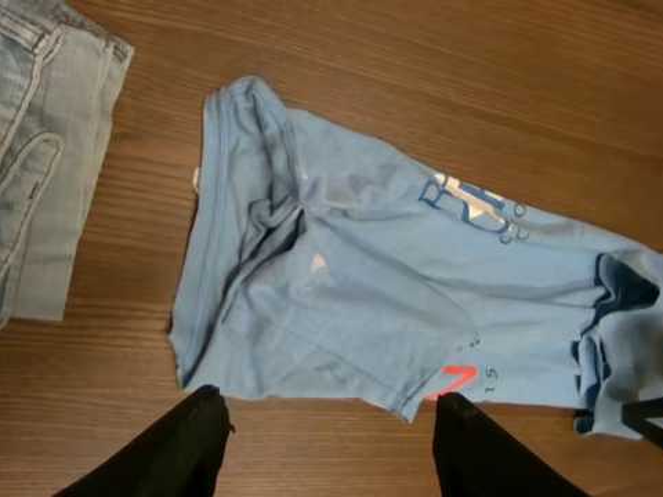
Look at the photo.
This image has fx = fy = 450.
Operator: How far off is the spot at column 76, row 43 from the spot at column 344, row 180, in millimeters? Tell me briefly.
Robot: That's roughly 208 millimetres.
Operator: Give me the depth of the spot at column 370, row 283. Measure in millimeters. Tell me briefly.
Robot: Its depth is about 391 millimetres.
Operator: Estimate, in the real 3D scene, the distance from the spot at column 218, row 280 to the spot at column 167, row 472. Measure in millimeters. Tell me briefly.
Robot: The distance is about 291 millimetres.
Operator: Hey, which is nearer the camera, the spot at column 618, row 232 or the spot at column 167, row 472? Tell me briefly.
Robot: It's the spot at column 167, row 472.
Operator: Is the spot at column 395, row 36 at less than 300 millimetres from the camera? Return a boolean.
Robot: False
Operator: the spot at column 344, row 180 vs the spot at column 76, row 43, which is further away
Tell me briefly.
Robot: The spot at column 344, row 180, I'd say.
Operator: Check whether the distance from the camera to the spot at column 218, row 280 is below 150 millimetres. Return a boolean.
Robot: False
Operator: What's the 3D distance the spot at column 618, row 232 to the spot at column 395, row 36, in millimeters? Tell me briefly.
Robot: Around 330 millimetres.
